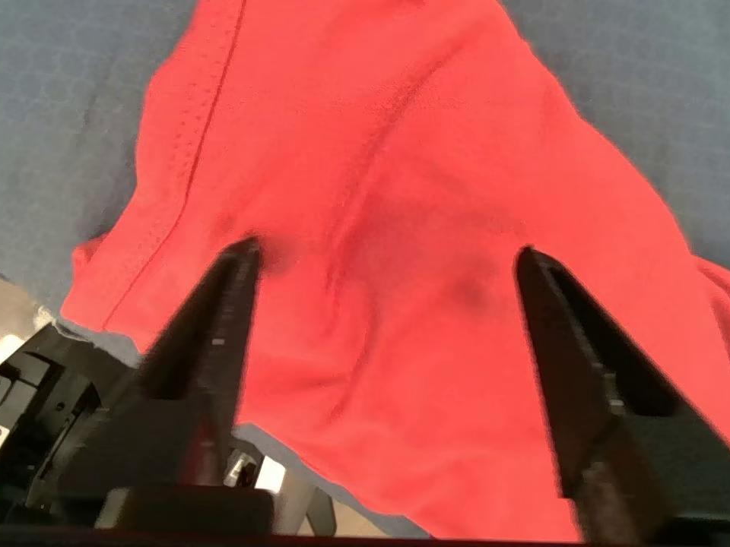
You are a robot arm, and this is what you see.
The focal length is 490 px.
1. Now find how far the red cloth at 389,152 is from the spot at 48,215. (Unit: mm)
121
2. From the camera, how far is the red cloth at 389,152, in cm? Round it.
13
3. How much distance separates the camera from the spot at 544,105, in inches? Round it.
5
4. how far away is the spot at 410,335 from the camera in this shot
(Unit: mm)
141
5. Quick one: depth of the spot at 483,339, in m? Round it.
0.14
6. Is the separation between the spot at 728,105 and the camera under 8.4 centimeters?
nope
